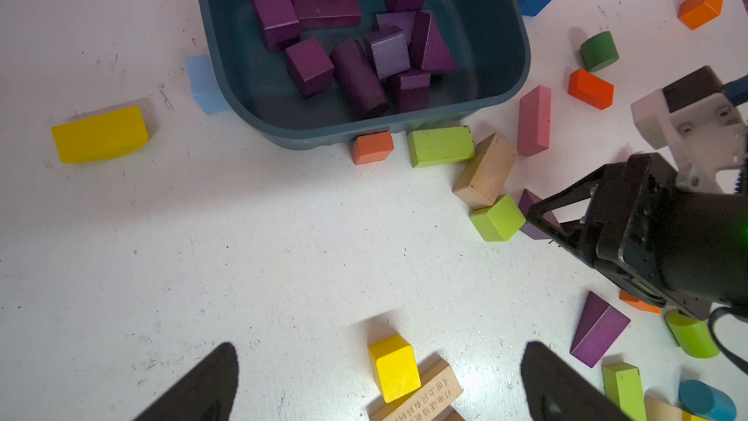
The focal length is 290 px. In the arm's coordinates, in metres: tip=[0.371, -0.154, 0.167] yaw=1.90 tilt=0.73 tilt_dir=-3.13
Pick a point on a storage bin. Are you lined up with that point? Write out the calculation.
Storage bin: at (231, 4)
Going straight down, the gripper lands at: (329, 302)
Offset right in the picture ≈ -0.089 m
Offset up in the picture ≈ 0.221 m
Picture right, in the arm's axes = (cos(yaw), sin(yaw)) = (cos(1.90), sin(1.90)) = (-0.323, 0.946)
Picture up, in the arm's axes = (-sin(yaw), cos(yaw)) = (-0.946, -0.323)
Move = offset right × picture right + offset up × picture up = -0.089 × (-0.323, 0.946) + 0.221 × (-0.946, -0.323) = (-0.180, -0.156) m
Goal = tip + move = (0.371, -0.154) + (-0.180, -0.156) = (0.191, -0.310) m
Length of the move = √((-0.180)² + (-0.156)²) = 0.238 m
Lined up (within 0.02 m)? 0.238 ≥ 0.02, so no
